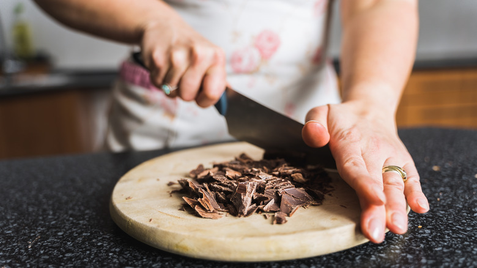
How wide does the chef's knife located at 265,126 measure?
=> 46 millimetres
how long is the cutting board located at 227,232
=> 221 millimetres
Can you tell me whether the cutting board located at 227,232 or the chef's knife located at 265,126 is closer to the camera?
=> The cutting board
